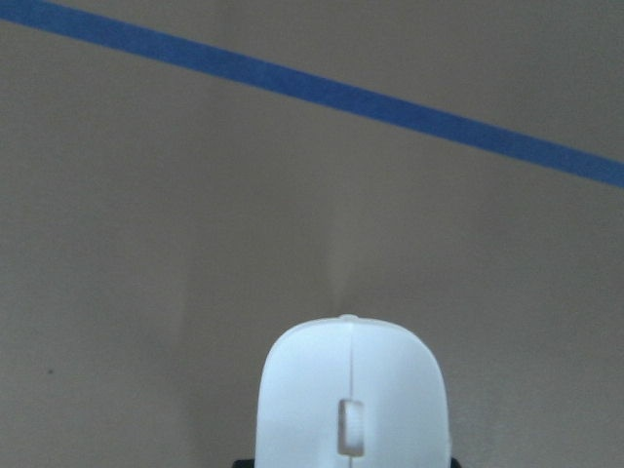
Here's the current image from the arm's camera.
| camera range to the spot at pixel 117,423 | 18 cm |
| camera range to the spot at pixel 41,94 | 16 cm |
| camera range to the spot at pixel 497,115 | 19 cm |
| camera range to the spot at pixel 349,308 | 19 cm |
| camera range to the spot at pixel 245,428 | 19 cm |
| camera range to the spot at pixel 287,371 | 14 cm |
